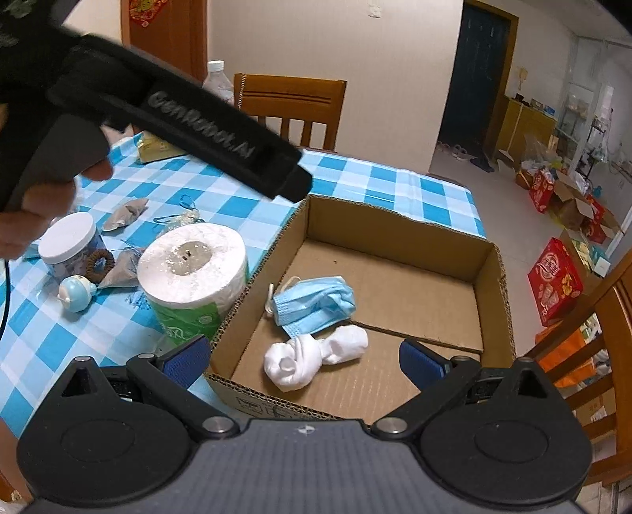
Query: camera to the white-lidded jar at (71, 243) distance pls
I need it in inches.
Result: Depth: 11.2 inches.
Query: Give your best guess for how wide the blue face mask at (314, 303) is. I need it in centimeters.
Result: I'd say 5.2 centimeters.
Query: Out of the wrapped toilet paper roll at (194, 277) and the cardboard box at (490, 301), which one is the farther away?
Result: The cardboard box is deeper.
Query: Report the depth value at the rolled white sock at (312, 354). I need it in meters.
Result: It's roughly 0.241 meters from the lens.
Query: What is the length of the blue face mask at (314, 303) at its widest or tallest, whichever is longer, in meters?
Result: around 0.080 meters
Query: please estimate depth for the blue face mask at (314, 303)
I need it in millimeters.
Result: I'd estimate 279 millimeters.
